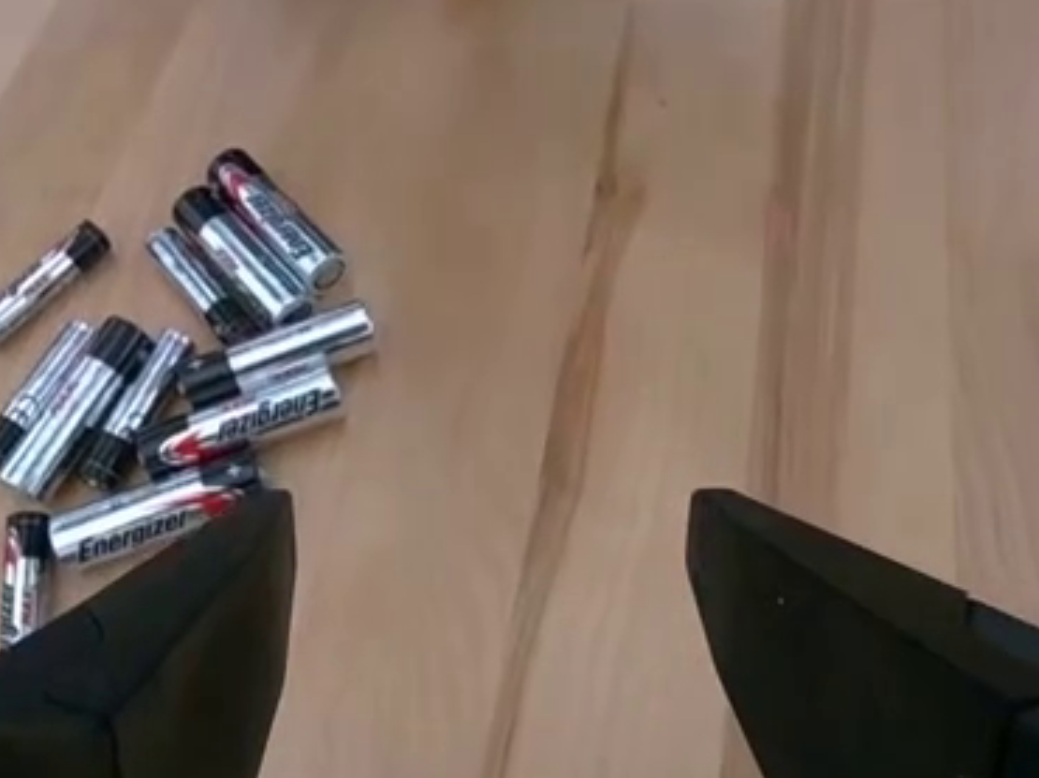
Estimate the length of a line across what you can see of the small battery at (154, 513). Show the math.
Real size ≈ 5.1 cm
Endpoints: (52, 547), (260, 478)
Apparent size = √((260 − 52)² + (547 − 478)²) = 219 px
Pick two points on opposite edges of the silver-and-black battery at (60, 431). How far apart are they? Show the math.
Real size ≈ 4.8 cm
Endpoints: (19, 490), (134, 327)
Apparent size = √((134 − 19)² + (490 − 327)²) = 199 px
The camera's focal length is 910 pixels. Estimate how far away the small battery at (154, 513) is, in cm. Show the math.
Distance from the camera = focal length × real size / apparent size = 910 × 5.1 / 219 = 21.2 cm
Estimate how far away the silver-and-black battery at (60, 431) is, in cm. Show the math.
Distance from the camera = focal length × real size / apparent size = 910 × 4.8 / 199 = 21.9 cm
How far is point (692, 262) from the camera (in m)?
0.25
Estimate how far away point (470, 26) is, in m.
0.29
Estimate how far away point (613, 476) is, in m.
0.22
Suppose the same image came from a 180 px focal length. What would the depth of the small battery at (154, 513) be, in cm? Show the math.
Distance from the camera = focal length × real size / apparent size = 180 × 5.1 / 219 = 4.2 cm
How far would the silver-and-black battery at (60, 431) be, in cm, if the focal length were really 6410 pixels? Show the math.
Distance from the camera = focal length × real size / apparent size = 6410 × 4.8 / 199 = 154.6 cm
